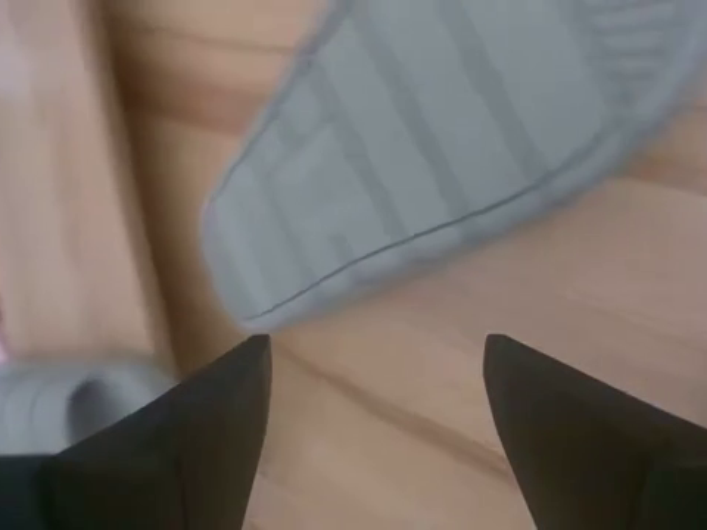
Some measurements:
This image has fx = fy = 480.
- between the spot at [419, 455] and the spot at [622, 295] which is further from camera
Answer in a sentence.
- That's the spot at [419, 455].
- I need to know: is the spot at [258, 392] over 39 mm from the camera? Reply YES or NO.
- YES
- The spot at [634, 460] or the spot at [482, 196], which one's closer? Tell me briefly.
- The spot at [634, 460], by the look of it.
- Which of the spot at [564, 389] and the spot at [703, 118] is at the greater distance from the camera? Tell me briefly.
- The spot at [703, 118], I'd say.
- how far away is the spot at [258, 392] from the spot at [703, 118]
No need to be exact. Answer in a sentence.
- It's about 179 mm.
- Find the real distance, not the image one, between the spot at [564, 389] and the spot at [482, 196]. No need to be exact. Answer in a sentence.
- That's roughly 80 mm.
